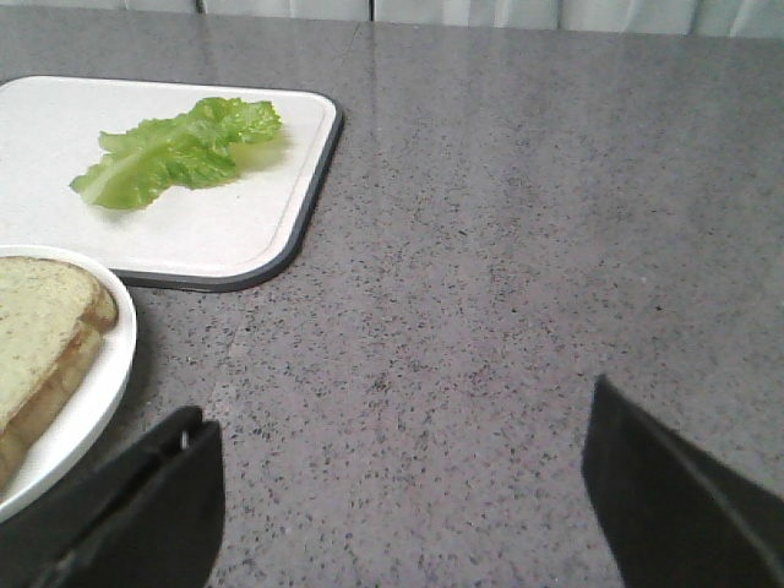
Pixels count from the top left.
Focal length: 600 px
> how much further forward from the jaw tips to the plate at (91, 407)
[cm] Round it. Use a full sentence.
Counting only the direction the gripper points, the plate at (91, 407) is ahead of the jaw tips by 15 cm.
> How far is the lettuce at (184, 150) from where the fingertips are? [cm] Round it. Use a full sentence.
The separation between the fingertips and the lettuce at (184, 150) measures 37 cm.
> would 45 cm of forward travel leave the gripper short of the bread at (58, 311)
Yes or no?
no
